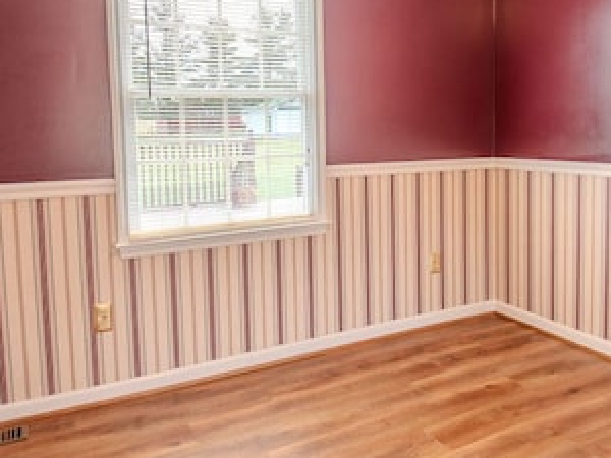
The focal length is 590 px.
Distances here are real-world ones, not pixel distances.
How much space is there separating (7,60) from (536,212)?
2.68 m

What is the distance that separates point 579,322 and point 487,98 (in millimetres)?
1362

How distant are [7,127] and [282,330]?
5.01ft

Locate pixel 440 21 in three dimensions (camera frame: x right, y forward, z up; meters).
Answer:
(0.77, 3.16, 1.17)

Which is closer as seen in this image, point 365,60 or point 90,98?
point 90,98

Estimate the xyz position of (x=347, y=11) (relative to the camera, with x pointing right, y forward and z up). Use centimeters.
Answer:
(22, 290, 112)

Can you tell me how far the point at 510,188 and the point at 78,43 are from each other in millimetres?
2406

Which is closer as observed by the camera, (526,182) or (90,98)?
(90,98)

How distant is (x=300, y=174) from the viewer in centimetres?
295

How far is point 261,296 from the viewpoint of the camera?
2959 mm

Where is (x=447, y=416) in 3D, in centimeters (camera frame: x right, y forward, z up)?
(57, 241, -74)

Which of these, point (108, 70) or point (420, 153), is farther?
point (420, 153)

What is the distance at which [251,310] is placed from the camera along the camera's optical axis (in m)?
2.95

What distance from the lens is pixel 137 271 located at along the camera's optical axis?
269cm

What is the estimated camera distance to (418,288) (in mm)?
3343

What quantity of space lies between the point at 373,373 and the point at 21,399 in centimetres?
148

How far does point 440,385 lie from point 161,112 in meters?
1.72

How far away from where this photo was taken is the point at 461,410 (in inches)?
96.4

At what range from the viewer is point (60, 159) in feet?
8.20

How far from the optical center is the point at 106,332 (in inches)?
106

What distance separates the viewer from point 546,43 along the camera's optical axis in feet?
9.87
